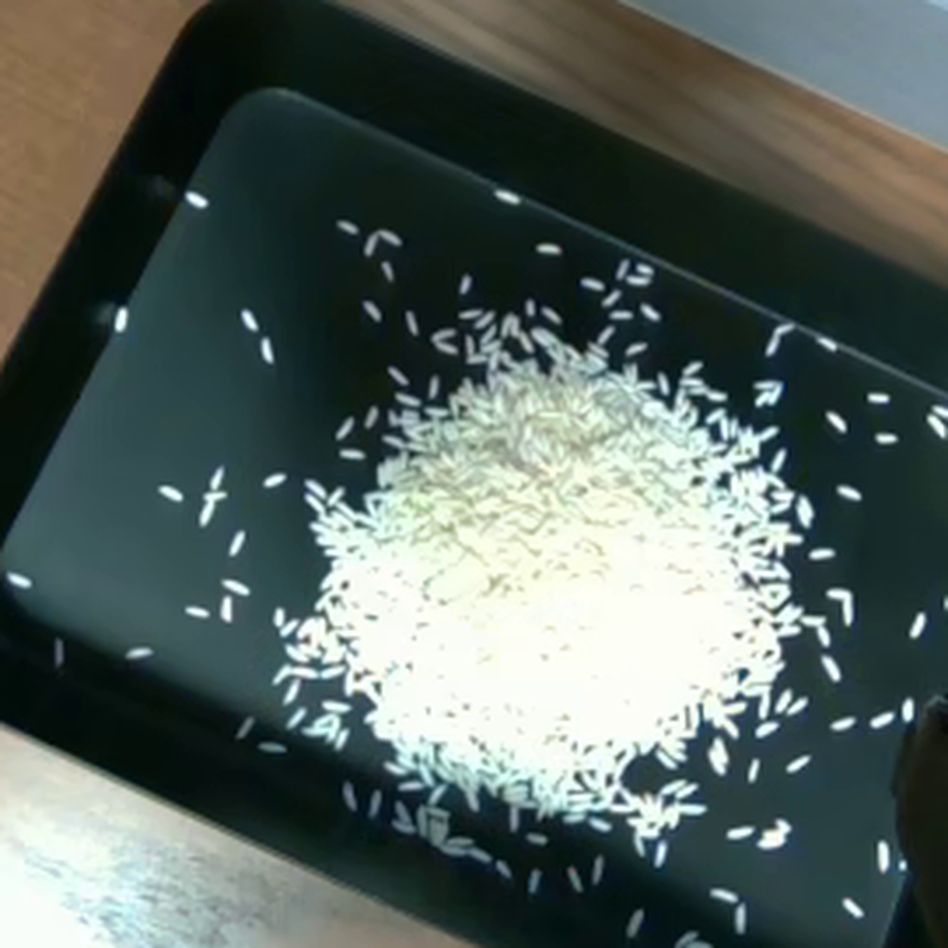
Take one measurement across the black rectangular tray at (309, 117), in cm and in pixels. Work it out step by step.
Physical size ≈ 19.7 cm
Edge pixels: (385, 897), (716, 183)
Size in pixels = √((716 - 385)² + (897 - 183)²) = 787 px
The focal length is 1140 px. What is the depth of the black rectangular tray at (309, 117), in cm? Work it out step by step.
Depth = focal length × physical size / size in pixels = 1140 × 19.7 / 787 = 28.5 cm
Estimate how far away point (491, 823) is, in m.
0.286
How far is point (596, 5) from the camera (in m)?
0.336
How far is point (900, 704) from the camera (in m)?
0.300
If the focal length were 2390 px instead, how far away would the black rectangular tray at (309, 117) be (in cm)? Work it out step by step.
Depth = focal length × physical size / size in pixels = 2390 × 19.7 / 787 = 59.8 cm
